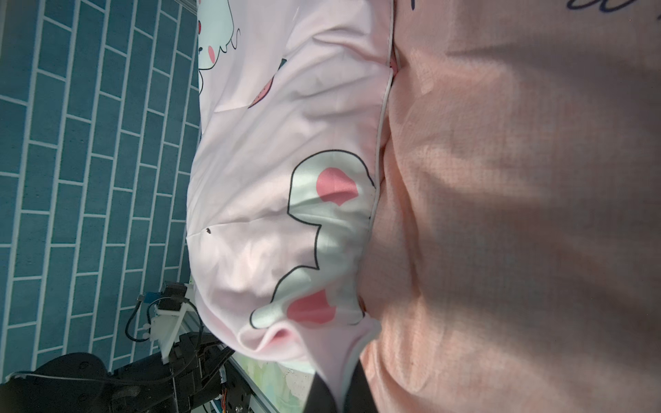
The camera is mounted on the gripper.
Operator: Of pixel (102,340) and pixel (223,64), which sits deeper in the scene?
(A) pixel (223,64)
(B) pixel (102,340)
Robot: B
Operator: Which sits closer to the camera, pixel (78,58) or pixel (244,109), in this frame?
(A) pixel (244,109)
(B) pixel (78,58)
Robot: A
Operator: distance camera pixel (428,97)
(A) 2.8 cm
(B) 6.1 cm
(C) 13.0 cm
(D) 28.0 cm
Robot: C
